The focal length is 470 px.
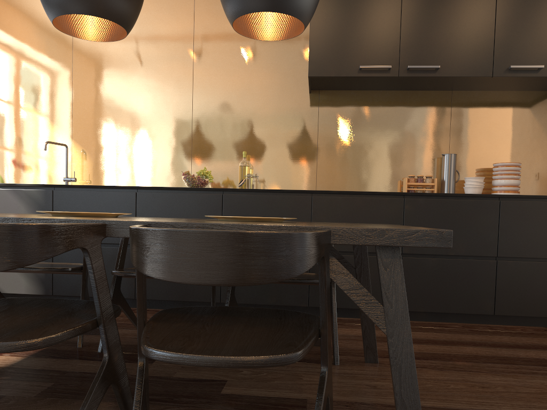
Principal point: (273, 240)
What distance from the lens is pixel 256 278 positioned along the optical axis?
0.98 metres

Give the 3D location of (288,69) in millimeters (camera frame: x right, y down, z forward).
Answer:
(123, -1425, 3939)

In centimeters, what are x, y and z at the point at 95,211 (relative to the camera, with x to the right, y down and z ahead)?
(-129, -21, 342)

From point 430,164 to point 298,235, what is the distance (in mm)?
3188

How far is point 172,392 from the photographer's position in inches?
73.0

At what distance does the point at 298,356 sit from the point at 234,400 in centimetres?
81

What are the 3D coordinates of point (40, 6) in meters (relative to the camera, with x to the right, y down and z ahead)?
(-2.02, -2.04, 4.11)

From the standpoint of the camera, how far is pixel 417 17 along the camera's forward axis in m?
3.37

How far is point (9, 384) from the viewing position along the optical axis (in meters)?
1.89

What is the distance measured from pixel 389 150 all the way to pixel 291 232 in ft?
10.3

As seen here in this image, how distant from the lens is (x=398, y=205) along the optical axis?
10.6ft

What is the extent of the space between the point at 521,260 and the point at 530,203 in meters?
0.39

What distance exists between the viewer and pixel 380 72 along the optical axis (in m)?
3.41

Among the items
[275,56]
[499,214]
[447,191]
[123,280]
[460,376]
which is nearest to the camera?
[460,376]

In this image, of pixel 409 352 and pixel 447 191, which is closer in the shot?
pixel 409 352

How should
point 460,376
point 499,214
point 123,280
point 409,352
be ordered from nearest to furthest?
1. point 409,352
2. point 460,376
3. point 499,214
4. point 123,280

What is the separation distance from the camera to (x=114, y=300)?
7.99ft

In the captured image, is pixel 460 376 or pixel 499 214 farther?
pixel 499 214

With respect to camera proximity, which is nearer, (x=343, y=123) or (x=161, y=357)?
(x=161, y=357)

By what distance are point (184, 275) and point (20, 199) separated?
3020 millimetres

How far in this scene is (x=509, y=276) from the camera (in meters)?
3.18

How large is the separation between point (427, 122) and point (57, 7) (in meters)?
2.97

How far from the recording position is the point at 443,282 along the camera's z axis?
10.6 ft
